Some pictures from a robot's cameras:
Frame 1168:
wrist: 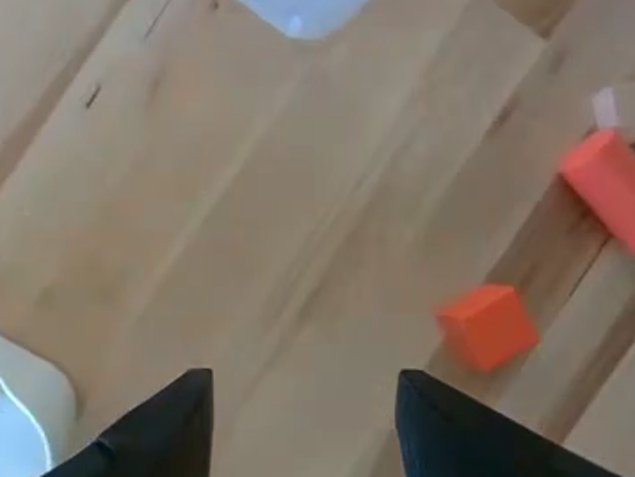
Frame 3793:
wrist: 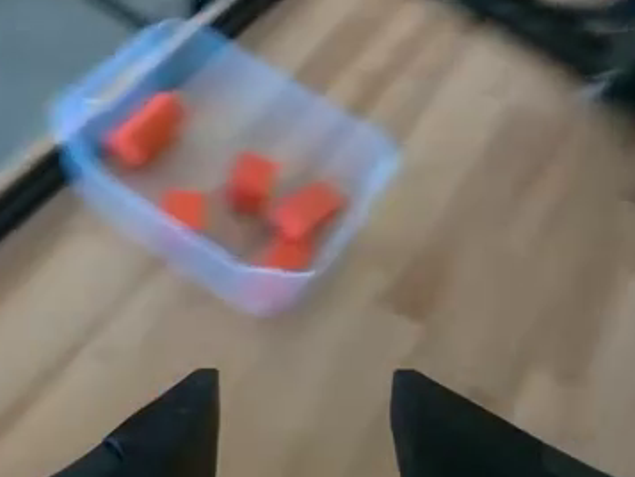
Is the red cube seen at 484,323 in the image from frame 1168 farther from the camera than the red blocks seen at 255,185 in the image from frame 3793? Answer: no
